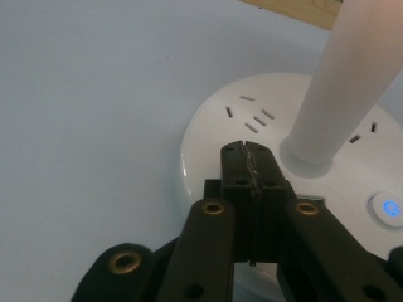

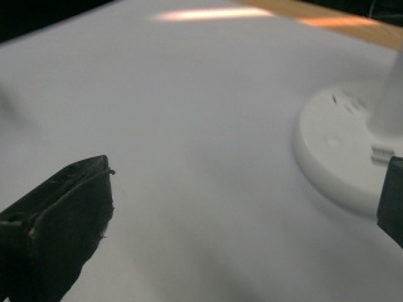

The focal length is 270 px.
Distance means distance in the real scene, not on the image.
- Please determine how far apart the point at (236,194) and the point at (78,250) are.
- About 137 millimeters
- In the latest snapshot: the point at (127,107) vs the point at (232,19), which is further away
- The point at (232,19)
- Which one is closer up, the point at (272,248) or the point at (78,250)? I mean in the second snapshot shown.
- The point at (78,250)
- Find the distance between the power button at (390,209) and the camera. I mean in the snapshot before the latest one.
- About 105 millimeters
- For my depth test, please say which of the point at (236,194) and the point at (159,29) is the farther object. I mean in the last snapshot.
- The point at (159,29)
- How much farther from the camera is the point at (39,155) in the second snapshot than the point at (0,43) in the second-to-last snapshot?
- 44 millimeters
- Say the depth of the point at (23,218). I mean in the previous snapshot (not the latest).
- About 137 millimeters
